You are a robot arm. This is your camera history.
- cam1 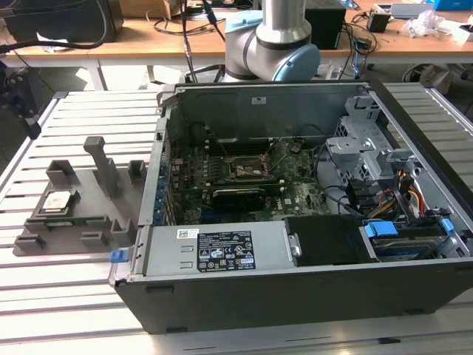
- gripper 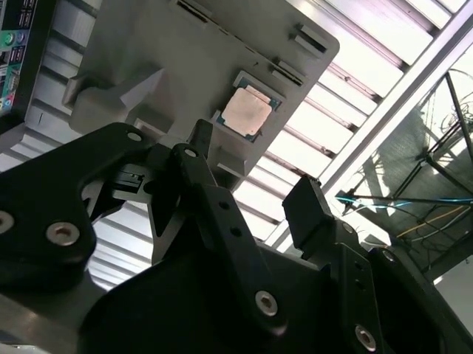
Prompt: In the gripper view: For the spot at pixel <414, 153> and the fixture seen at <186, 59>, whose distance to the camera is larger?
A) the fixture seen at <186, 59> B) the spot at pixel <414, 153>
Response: B)

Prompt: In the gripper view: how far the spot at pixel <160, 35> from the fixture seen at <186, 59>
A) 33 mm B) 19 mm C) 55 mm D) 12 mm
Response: A)

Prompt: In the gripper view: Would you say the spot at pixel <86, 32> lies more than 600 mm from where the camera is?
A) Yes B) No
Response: B)

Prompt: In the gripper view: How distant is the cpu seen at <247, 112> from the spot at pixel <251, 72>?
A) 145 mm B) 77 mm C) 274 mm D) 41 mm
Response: D)

